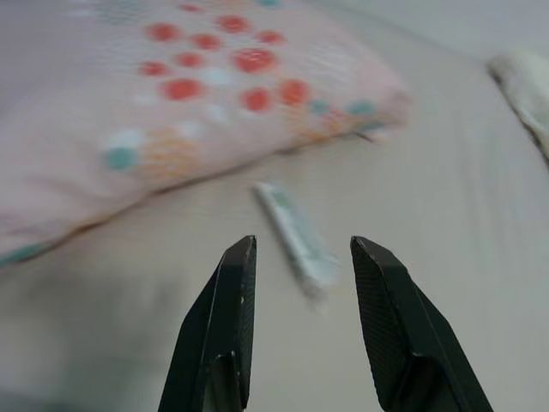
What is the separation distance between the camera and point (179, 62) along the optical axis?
1.147ft

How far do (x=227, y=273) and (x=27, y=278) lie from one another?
0.347 m

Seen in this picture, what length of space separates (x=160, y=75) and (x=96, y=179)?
0.117 meters

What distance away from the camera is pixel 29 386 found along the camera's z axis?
1.000ft

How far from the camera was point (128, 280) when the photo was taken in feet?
1.156

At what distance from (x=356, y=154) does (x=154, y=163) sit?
0.916 ft

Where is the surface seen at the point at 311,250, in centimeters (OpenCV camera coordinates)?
(3.9, 5.0, 36.7)

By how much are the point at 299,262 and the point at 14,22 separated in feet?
1.252

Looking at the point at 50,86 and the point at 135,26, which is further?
the point at 135,26

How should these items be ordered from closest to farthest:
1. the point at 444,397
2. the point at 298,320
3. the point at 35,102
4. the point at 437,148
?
the point at 444,397 < the point at 35,102 < the point at 298,320 < the point at 437,148

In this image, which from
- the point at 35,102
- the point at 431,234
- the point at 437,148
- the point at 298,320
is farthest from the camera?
the point at 437,148

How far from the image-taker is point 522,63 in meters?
0.771

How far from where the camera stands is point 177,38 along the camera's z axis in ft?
1.195

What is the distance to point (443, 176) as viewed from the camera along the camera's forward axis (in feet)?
1.712

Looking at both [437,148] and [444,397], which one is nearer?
[444,397]

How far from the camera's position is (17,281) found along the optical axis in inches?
13.20

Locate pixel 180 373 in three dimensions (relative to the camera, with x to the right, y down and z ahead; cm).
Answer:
(-1.8, 3.2, 6.4)

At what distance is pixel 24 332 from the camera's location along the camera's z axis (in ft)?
1.040

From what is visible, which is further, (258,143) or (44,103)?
(258,143)

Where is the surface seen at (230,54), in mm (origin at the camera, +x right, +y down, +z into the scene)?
(-48, -159, 371)

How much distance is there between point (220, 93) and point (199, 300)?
30.8 centimetres

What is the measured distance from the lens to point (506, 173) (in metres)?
0.575

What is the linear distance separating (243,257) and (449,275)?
40.9 centimetres
